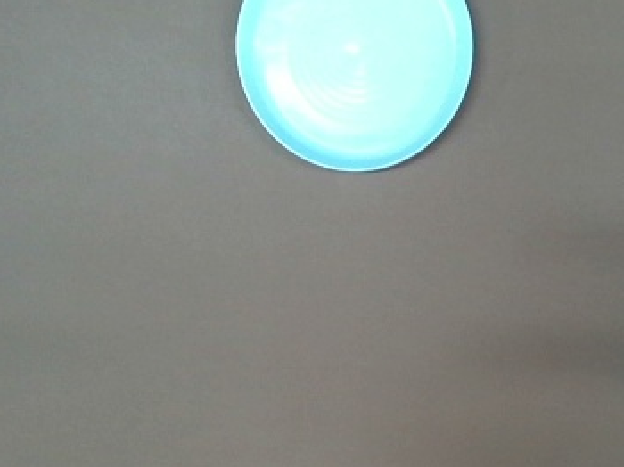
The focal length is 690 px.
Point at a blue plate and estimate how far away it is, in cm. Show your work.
Pixel: (357, 27)
Endpoints: (236, 46), (473, 46)
Apparent size = 473 - 236 = 237 px
Real size: about 18.5 cm
Depth = focal length * real size / apparent size = 690 * 18.5 / 237 = 53.9 cm
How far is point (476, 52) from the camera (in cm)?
54.8
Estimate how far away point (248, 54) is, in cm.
54.1
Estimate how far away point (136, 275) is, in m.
0.601
